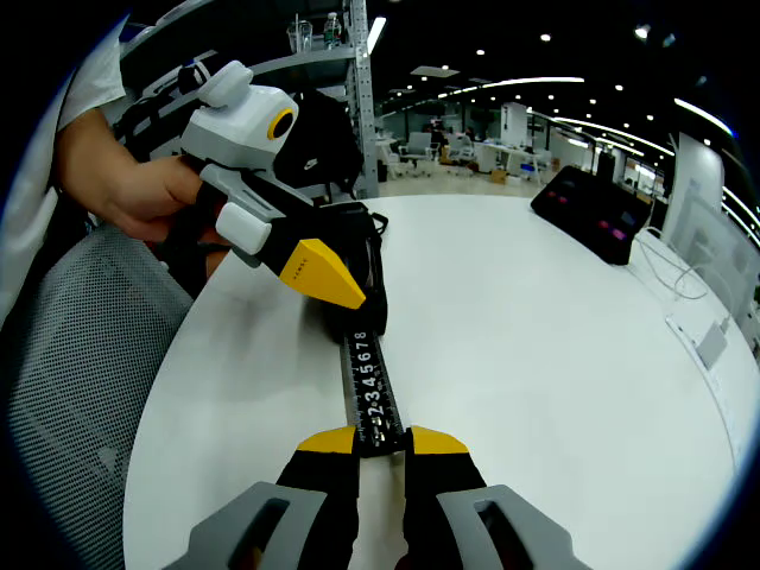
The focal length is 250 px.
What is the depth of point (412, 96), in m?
4.328
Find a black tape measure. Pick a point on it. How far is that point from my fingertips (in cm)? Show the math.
Where the fingertips would meet: at (389, 417), depth ≈ 12.5 cm
Black tape measure: at (375, 412), depth ≈ 11.6 cm
Forward = object depth - fingertip depth = 11.6 - 12.5 = -0.9 cm
Right of the fingertips ≈ -0.7 cm
Down from the fingertips ≈ -0.7 cm
Distance = √(forward² + right² + down²) = √((-0.9)² + (-0.7)² + (-0.7)²) = 1.3 cm
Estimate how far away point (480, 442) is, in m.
0.125
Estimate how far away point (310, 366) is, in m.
0.179
